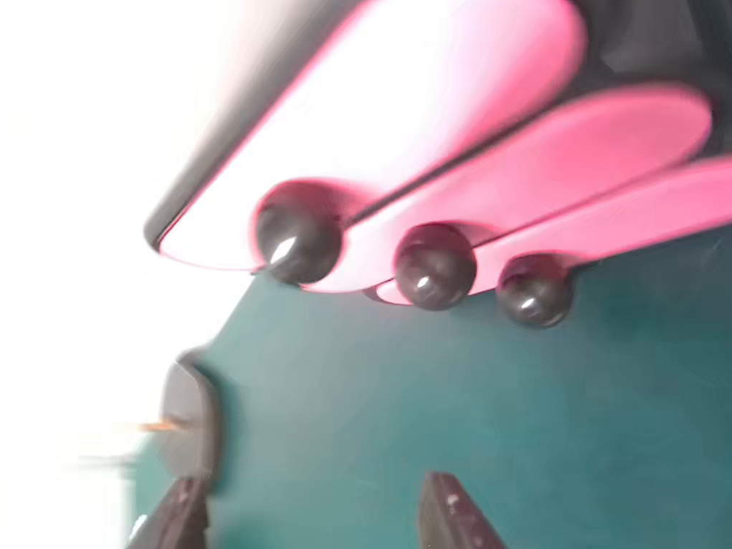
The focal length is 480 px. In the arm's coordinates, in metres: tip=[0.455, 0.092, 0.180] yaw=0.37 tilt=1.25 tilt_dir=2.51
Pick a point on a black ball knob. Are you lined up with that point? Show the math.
Black ball knob: pixel (433, 265)
Going straight down, the gripper lands at: (700, 506)
Offset right in the image ~ -0.012 m
Offset up in the image ~ 0.066 m
Image right, in the arm's axes = (cos(yaw), sin(yaw)) = (cos(0.37), sin(0.37)) = (0.932, 0.362)
Image up, in the arm's axes = (-sin(yaw), cos(yaw)) = (-0.362, 0.932)
Move = offset right * image right + offset up * image up = -0.012 * (0.932, 0.362) + 0.066 * (-0.362, 0.932) = (-0.035, 0.057) m
Goal = tip + move = (0.455, 0.092) + (-0.035, 0.057) = (0.420, 0.149) m
Distance to move = sqrt((-0.035)**2 + 0.057**2) = 0.067 m
Lined up (within 0.02 m)? 0.067 >= 0.02, so no
